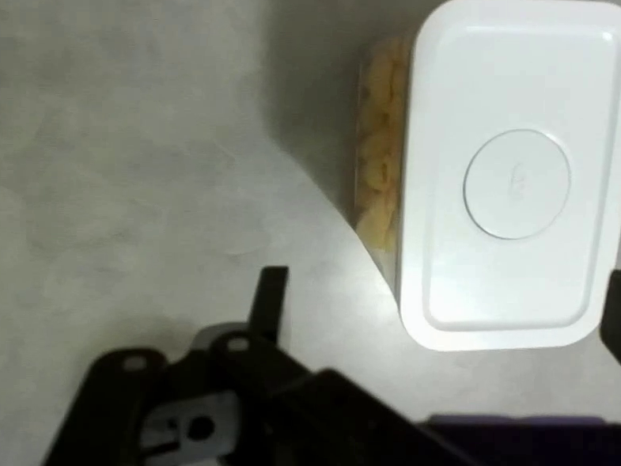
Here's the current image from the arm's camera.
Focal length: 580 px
The 3D distance between the white lid at column 527, row 63 and the round button at column 520, row 172 comes to 4.7 centimeters.
Width-wise, the round button comes in at 4.9 centimeters.
